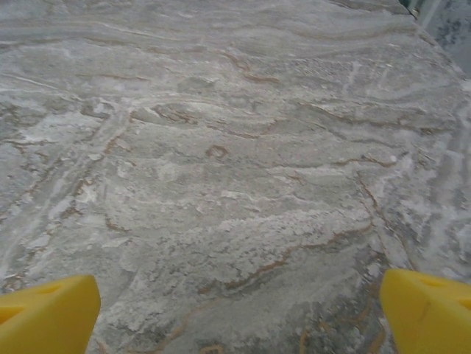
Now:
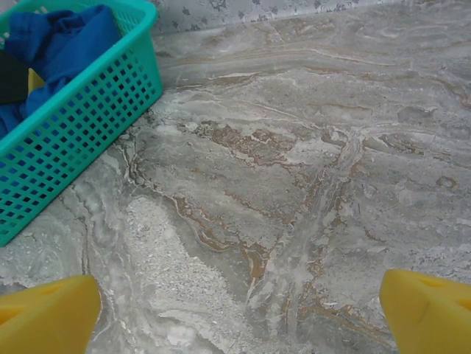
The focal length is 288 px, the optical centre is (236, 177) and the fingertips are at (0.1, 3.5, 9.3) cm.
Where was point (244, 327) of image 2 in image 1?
out of view
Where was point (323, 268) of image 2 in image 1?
[26, 284]
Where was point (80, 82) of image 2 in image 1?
out of view
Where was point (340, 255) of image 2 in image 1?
[60, 259]
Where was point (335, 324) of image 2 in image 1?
out of view
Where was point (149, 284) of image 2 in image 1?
out of view
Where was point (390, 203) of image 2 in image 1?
[147, 181]
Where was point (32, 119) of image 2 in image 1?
out of view
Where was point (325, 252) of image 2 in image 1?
[38, 258]
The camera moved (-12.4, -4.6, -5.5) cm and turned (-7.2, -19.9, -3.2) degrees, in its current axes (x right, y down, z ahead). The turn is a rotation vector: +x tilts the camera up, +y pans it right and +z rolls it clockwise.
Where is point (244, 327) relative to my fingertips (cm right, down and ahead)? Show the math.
In image 1: out of view, so can't triangulate
Depth by eye ≈ 22.8 cm
Right of the camera = (x - centre x) · depth / focal length = (244 - 236) · 22.8 / 288 = 0.6 cm
Down from the camera = (y - centre y) · depth / focal length = (327 - 177) · 22.8 / 288 = 11.9 cm
Offset = (right, down, depth) - fingertips = (0.6, 11.9, 22.8) - (0.1, 3.5, 9.3) = (0.5, 8.4, 13.5) cm
Between the fingers? no
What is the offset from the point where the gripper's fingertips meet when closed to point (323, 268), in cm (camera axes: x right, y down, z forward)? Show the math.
In image 1: (26, 284)
Lens distortion: small
Without the rotation = (26, 284) rotated by (7.2, 19.9, 3.2) degrees = (153, 224)
Disparity in x = 153 - 323 = -170 px
Pixels from centre = 153 - 236 = -83 px
Depth = (focal length · move right - pixels from centre · move ahead) / disparity = (288 · (-12.4) - (-83) · (-5.5)) / (-170) = (-3571.2 - 456.5) / (-170) = -4027.7 / (-170) = 23.7 cm
Right of the camera = (x - centre x) · depth / focal length = (323 - 236) · 23.7 / 288 = 7.2 cm
Down from the camera = (y - centre y) · depth / focal length = (268 - 177) · 23.7 / 288 = 7.5 cm
Offset = (right, down, depth) - fingertips = (7.2, 7.5, 23.7) - (0.1, 3.5, 9.3) = (7.1, 4.0, 14.4) cm
Between the fingers? no
